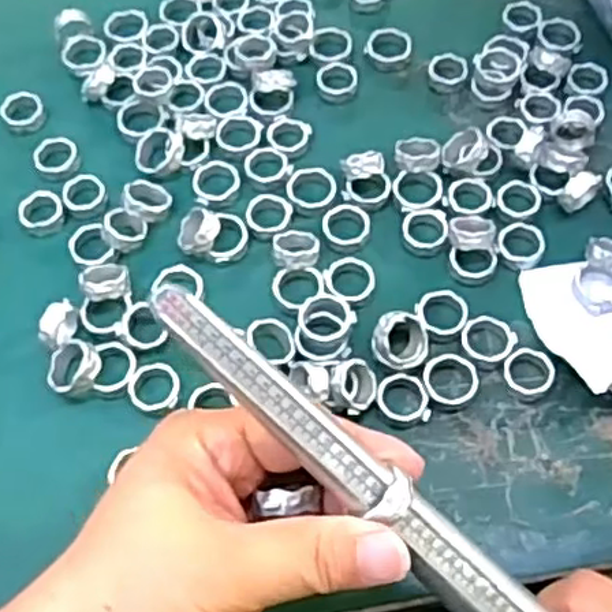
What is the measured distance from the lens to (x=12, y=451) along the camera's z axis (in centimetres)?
33.2

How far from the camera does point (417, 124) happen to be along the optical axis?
1.338 ft

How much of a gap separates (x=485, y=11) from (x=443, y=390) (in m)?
0.219

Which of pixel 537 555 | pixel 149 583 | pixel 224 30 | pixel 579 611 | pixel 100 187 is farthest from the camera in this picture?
pixel 224 30

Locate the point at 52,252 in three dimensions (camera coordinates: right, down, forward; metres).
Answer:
(-0.117, -0.025, 0.379)

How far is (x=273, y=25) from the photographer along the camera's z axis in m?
0.426

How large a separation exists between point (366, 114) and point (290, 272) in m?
0.105

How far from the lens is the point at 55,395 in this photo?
0.342 metres

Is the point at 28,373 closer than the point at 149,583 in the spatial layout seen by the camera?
No

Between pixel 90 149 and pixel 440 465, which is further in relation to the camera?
pixel 90 149

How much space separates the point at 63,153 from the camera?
1.308 ft

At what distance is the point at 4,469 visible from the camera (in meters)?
0.330

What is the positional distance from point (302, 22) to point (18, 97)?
5.85 inches

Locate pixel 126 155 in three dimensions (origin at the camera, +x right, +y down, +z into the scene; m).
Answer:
(-0.088, -0.074, 0.401)

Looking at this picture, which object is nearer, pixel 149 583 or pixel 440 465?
pixel 149 583

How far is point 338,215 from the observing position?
379mm

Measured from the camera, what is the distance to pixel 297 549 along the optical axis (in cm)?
23.4

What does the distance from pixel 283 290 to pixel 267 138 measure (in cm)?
8.2

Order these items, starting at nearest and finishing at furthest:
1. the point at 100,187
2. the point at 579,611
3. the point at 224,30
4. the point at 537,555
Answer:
1. the point at 579,611
2. the point at 537,555
3. the point at 100,187
4. the point at 224,30

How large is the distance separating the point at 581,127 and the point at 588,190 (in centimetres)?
4.1

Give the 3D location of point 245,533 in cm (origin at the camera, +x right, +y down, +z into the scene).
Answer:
(-1.7, 6.5, 23.6)

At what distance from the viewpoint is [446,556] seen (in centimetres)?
25.0

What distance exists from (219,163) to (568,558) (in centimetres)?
22.8
